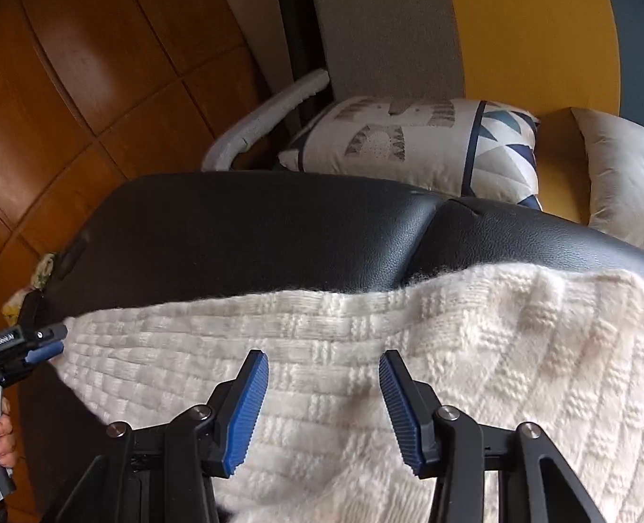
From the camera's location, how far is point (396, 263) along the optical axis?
0.618 ft

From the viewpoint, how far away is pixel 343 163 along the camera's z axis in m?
0.511

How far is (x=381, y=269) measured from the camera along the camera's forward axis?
18.9 centimetres

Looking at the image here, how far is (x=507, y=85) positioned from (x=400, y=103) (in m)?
0.256

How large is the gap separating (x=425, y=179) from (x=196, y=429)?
0.453 meters

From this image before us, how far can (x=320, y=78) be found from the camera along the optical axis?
2.277 feet

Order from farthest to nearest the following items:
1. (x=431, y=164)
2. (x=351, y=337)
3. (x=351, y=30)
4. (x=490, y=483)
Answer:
(x=351, y=30) → (x=431, y=164) → (x=351, y=337) → (x=490, y=483)

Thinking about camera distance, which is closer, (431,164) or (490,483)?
(490,483)

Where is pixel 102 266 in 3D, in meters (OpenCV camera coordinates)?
(-0.349, 0.002, 0.369)

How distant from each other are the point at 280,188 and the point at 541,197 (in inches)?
17.71

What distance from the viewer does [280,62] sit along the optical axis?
3.395 feet

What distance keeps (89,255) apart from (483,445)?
2.052 ft

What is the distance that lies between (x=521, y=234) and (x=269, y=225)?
0.678ft

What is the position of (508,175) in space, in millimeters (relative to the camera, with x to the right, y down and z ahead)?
(276, -132, 358)

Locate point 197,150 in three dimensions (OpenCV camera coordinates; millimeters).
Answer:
(-479, -432, 995)

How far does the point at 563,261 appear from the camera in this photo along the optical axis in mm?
140

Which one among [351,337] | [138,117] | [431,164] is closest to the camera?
[351,337]

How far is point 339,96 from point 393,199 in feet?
2.167

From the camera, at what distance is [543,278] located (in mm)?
115

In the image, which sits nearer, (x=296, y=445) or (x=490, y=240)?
(x=296, y=445)

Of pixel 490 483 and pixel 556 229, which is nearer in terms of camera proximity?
pixel 490 483

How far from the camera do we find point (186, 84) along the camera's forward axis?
858 millimetres

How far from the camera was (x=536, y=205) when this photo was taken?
34.1 cm
